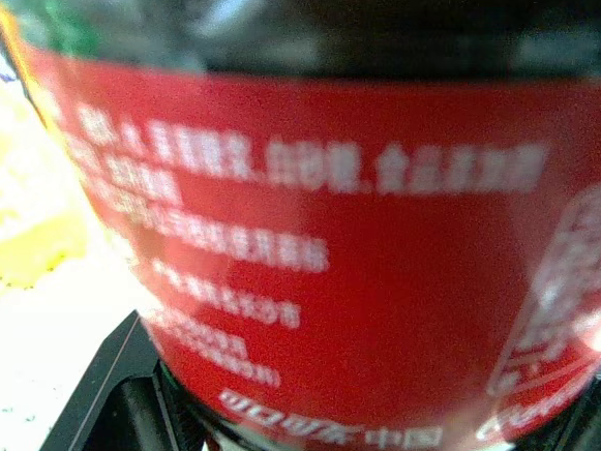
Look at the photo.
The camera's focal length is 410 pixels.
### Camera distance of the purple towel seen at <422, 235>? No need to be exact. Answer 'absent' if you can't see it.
absent

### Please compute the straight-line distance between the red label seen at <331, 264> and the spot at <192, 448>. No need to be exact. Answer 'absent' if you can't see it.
My estimate is 50 mm.

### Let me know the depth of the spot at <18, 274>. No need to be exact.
Approximately 195 mm.

